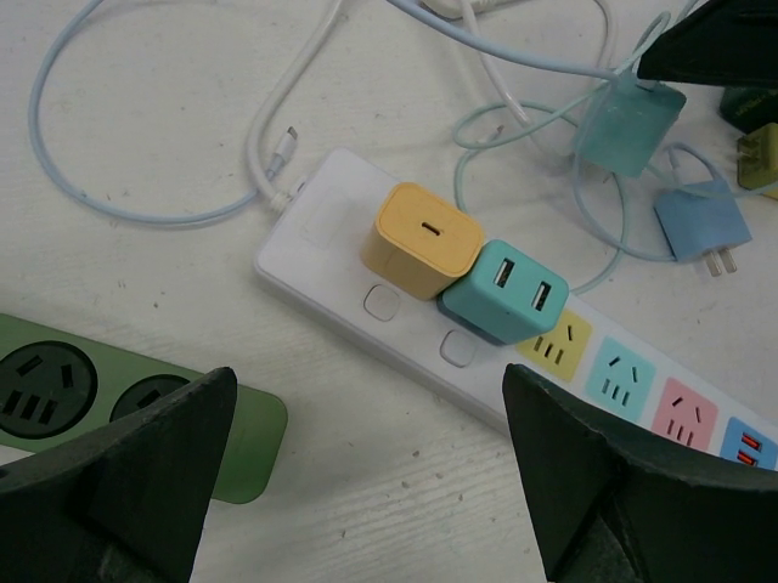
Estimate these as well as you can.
- What is the 3D position of the yellow plug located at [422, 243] relative to the camera, given as x, y, z in cm with axes x right, y down, z forward?
= (1.0, -2.0, 18.4)
